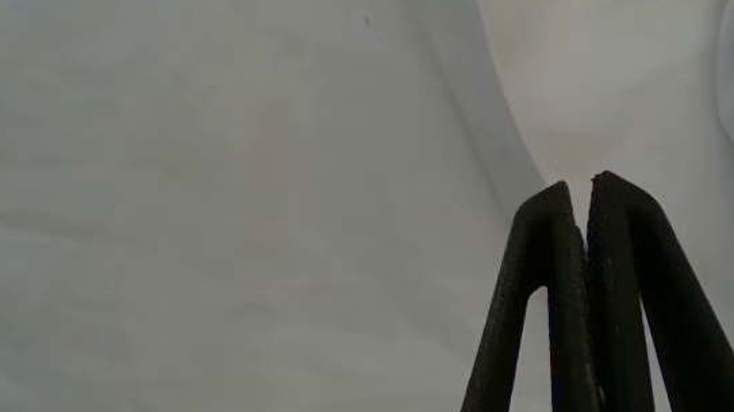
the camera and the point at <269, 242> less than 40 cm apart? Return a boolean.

true

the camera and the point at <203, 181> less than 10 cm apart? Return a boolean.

false

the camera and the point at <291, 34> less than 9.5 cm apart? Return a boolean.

false

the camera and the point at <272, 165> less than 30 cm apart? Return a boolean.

true

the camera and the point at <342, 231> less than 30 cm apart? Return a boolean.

true

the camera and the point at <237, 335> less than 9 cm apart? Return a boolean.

false

